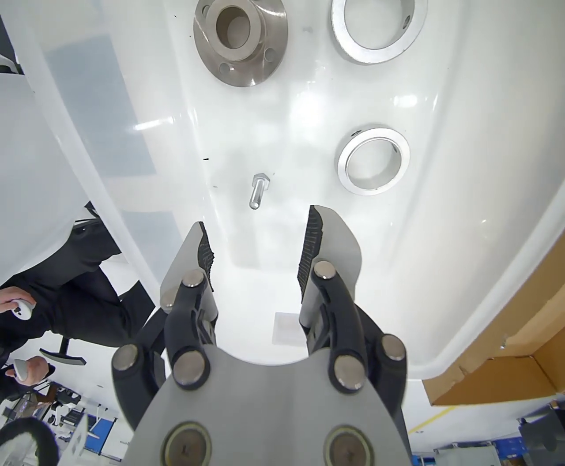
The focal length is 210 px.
As far as I can tell, the bolt at <258, 192> is 16 cm from the camera.
The point at <101, 295> lies at roughly 90 cm from the camera.
The range from the camera to the flange at <241, 38> is 11 cm.
Of the white tray at <463, 219> and the point at <179, 351>, the one with the larger depth is the white tray at <463, 219>.
